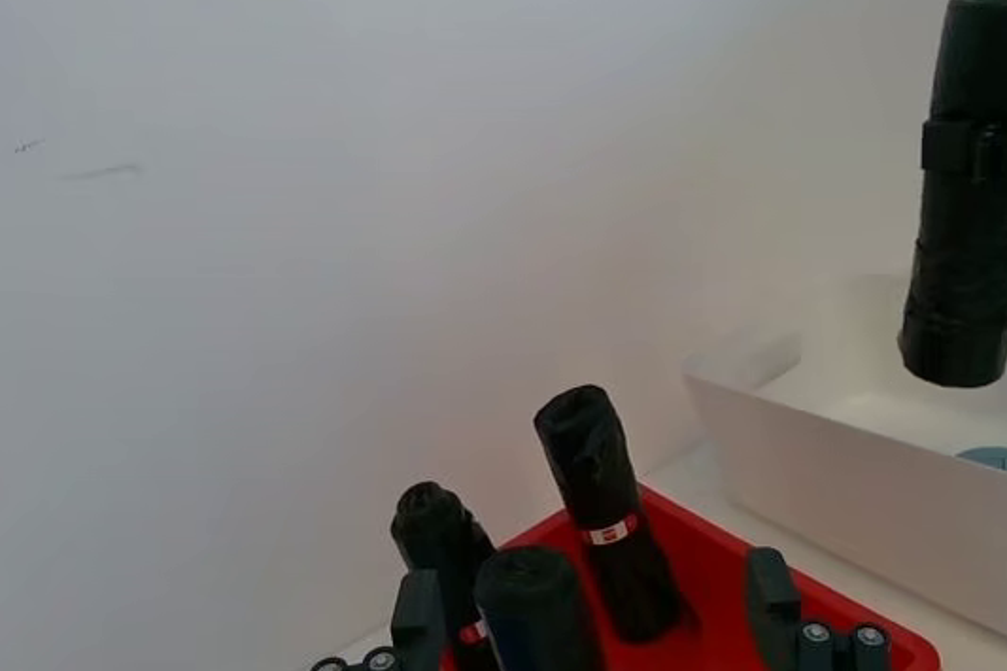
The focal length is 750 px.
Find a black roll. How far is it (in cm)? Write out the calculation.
Pixel: (539, 645)
Endpoints: (497, 660), (593, 631)
Span in the image = √((593 - 497)² + (660 - 631)²) = 100 px
Real span ≈ 3.8 cm
Depth = focal length × real span / span in the image = 750 × 3.8 / 100 = 28.5 cm
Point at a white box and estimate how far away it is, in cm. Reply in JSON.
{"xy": [900, 539], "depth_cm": 41.2}
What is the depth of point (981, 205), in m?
0.282
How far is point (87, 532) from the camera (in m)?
0.439
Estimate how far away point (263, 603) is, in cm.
49.7
